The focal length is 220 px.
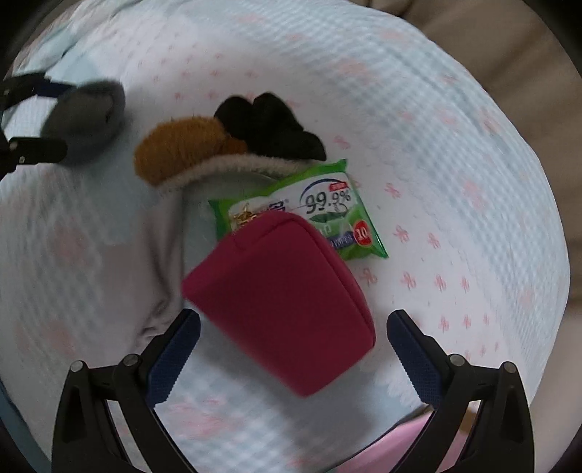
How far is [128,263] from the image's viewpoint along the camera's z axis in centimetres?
12.9

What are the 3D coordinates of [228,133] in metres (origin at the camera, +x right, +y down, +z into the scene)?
(-0.040, -0.071, 0.122)

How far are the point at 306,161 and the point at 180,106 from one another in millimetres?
137

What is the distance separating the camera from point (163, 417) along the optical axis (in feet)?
0.365

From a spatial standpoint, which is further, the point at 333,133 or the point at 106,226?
the point at 333,133

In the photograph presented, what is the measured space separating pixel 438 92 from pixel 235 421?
0.451 m

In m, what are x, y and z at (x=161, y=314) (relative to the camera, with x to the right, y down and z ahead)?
(-0.086, 0.044, 0.124)

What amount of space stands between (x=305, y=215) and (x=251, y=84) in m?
0.156

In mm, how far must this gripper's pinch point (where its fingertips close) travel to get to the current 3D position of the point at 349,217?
64

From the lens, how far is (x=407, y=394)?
0.145 m

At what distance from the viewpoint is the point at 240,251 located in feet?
0.292

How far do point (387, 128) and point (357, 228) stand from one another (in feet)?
0.442

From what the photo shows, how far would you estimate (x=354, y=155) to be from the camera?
0.174 m

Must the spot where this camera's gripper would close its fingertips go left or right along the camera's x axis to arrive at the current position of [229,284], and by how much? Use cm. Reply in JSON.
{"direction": "left", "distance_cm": 2.7}

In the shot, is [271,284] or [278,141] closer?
[271,284]

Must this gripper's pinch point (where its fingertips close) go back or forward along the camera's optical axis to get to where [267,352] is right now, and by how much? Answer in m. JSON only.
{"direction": "back", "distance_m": 0.033}

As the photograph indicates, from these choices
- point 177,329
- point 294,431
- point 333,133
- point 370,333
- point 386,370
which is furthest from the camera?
point 333,133

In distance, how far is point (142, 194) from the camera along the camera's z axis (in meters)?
0.140

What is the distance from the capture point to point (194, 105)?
160 mm

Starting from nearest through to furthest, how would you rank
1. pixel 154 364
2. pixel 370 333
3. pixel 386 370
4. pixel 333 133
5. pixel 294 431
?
1. pixel 154 364
2. pixel 370 333
3. pixel 294 431
4. pixel 386 370
5. pixel 333 133

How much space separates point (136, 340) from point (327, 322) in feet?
0.437

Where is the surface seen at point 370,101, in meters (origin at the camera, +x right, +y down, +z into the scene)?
(0.084, -0.157, 0.191)

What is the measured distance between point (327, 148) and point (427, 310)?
6.40 inches

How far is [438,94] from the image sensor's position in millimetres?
217

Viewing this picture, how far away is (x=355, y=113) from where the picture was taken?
0.184 metres

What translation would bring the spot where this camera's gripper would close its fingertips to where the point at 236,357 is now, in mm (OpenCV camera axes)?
(-38, 37, 5)
